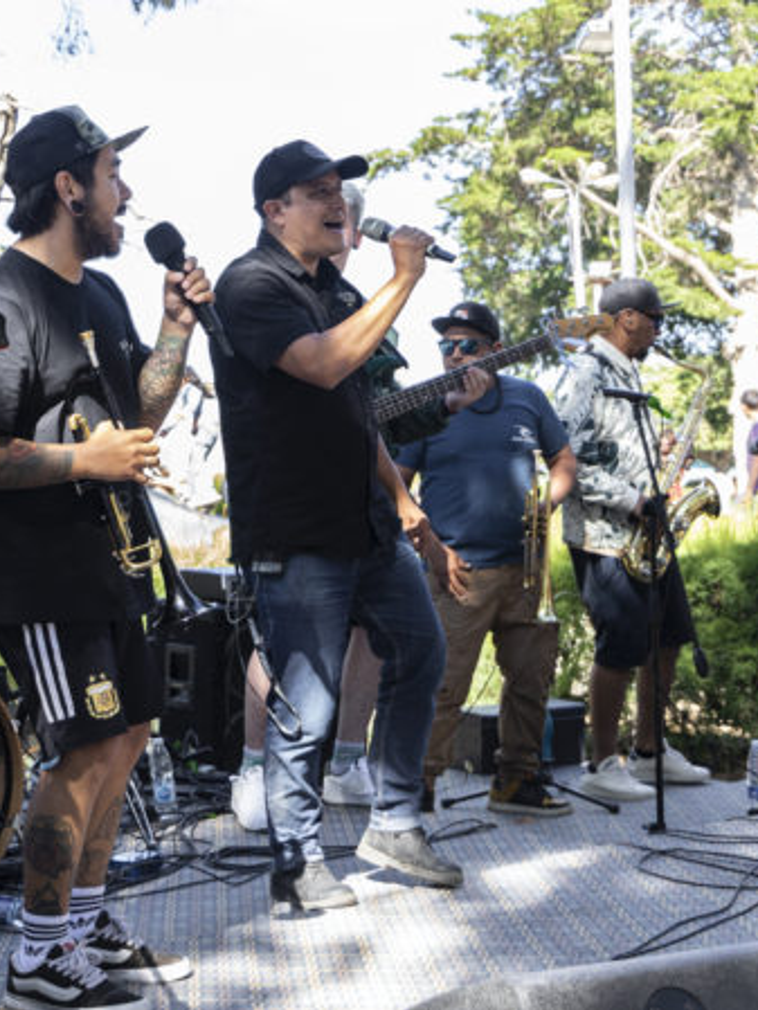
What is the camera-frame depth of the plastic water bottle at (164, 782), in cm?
630.1
